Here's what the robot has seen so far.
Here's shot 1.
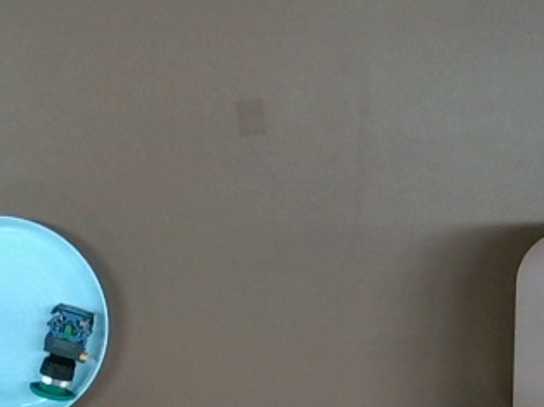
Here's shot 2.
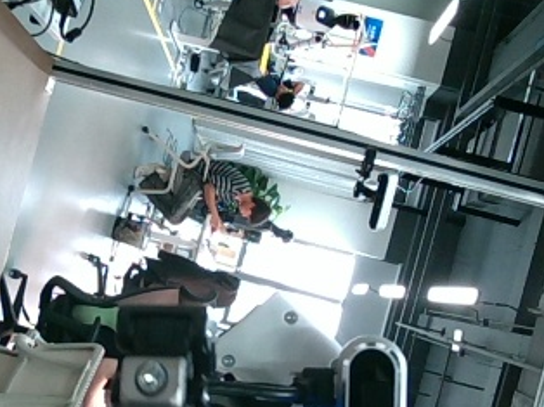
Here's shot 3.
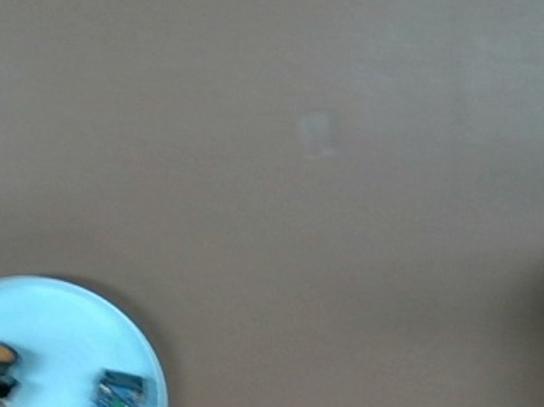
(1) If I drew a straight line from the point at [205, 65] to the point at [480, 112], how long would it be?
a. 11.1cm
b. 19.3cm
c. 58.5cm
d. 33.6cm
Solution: b
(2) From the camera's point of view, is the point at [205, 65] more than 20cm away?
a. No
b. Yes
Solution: b
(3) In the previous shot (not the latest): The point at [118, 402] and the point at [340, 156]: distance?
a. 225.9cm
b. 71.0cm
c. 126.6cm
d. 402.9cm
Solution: c
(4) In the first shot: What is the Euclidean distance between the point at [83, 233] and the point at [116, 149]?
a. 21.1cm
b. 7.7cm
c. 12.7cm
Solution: b
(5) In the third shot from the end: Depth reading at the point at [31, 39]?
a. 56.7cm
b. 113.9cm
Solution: a
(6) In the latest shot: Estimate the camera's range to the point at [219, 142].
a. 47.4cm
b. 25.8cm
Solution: a
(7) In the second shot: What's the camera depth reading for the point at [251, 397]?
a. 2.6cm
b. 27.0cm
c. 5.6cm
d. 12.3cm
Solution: b
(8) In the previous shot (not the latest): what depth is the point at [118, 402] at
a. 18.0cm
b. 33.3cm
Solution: a
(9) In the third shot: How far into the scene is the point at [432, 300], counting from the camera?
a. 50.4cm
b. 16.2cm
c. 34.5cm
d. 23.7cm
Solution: a
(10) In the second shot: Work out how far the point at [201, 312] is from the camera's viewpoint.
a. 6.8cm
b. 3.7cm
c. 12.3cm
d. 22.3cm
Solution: d
